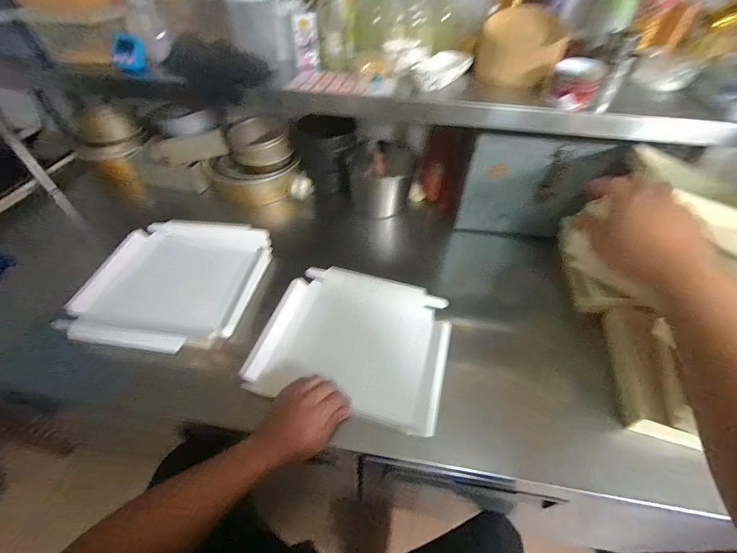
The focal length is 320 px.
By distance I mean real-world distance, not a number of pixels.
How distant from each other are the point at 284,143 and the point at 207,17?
0.295 meters

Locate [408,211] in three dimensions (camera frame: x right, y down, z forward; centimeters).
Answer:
(11.4, -18.5, 91.0)

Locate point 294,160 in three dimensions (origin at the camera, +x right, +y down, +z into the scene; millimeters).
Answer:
(-206, -323, 892)

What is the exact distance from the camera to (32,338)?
85.1 centimetres

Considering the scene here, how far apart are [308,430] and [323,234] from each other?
633 millimetres

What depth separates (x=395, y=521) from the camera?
1030 millimetres

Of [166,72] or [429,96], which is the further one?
[166,72]

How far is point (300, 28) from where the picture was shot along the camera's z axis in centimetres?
63.9

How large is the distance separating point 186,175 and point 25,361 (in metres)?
0.637

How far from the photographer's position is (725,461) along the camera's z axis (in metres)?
0.260

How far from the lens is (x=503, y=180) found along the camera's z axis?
27.86 inches

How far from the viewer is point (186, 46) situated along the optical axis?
696 mm

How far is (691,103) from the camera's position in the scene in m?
0.596

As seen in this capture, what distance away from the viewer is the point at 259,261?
2.318 feet

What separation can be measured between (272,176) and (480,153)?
526 mm

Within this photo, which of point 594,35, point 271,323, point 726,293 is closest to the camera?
point 726,293

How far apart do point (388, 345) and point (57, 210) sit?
113.8 cm

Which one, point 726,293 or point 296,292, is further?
point 296,292

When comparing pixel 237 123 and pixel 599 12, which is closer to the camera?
pixel 599 12

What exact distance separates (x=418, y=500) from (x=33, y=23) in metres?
1.546

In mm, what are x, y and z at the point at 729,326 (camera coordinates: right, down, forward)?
(289, 40, 256)

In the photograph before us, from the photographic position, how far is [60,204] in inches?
39.76

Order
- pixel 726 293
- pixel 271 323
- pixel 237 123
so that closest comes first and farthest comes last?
1. pixel 726 293
2. pixel 271 323
3. pixel 237 123
